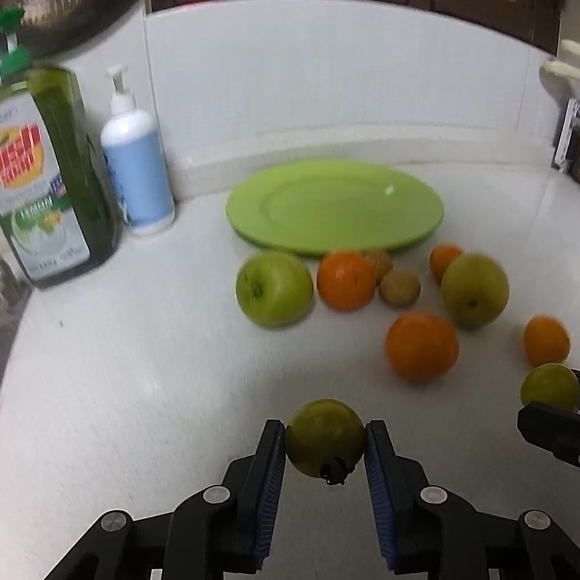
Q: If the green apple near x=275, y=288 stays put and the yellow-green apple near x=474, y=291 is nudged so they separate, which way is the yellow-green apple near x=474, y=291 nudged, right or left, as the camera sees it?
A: right
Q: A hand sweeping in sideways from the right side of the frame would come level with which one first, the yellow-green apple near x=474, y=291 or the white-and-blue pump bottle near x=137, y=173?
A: the yellow-green apple
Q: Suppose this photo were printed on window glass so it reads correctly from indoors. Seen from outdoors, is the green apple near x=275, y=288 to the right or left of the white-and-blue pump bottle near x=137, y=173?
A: left
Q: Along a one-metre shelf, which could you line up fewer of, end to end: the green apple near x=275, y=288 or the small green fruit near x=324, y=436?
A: the green apple
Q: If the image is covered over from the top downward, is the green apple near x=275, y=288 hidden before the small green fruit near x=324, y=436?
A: yes
